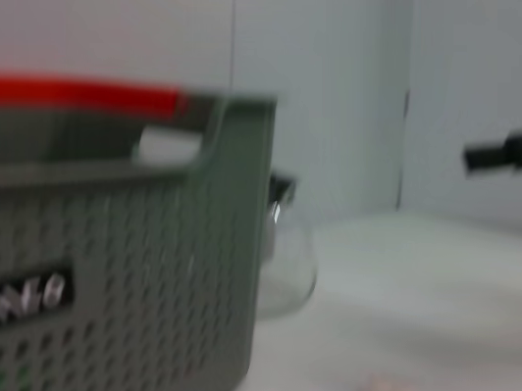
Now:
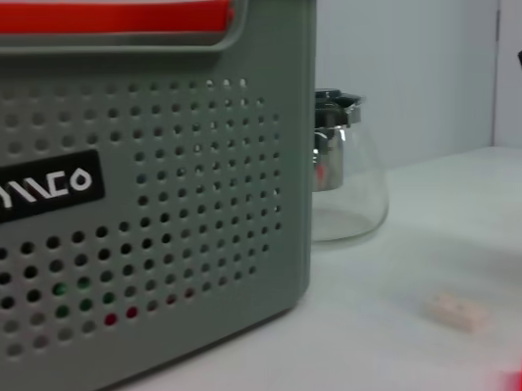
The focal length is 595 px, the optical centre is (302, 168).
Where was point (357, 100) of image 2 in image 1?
[293, 181]
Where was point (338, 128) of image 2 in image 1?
[273, 205]
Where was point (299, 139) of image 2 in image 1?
[253, 238]
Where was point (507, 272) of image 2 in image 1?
[425, 351]
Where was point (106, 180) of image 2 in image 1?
[77, 284]
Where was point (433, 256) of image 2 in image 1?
[359, 331]
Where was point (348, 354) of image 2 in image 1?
out of view
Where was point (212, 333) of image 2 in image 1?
out of view
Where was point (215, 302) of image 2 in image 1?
out of view
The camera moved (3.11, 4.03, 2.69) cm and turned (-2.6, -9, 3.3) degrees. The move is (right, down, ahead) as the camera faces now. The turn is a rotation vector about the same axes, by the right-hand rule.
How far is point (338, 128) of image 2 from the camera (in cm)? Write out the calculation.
Same point in image 1: (273, 205)
Lens distortion: small
Corrected for the turn = (273, 205) rotated by (2.6, 9, -3.3) degrees = (368, 177)
Parallax in y = 177 - 128 = 49 px
Pixels from centre = 177 - 168 = 9 px
Depth = (focal length * move down - pixels from centre * move ahead) / parallax = (595 * 4.03 - 9 * 2.69) / 49 = (2397.85 - 24.21) / 49 = 2373.64 / 49 = 48.4 cm
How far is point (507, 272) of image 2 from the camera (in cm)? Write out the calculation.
Same point in image 1: (425, 351)
Lens distortion: small
Corrected for the turn = (425, 351) rotated by (2.6, 9, -3.3) degrees = (534, 319)
Parallax in y = 319 - 272 = 47 px
Pixels from centre = 319 - 168 = 151 px
Depth = (focal length * move down - pixels from centre * move ahead) / parallax = (595 * 4.03 - 151 * 2.69) / 47 = (2397.85 - 406.19) / 47 = 1991.66 / 47 = 42.4 cm
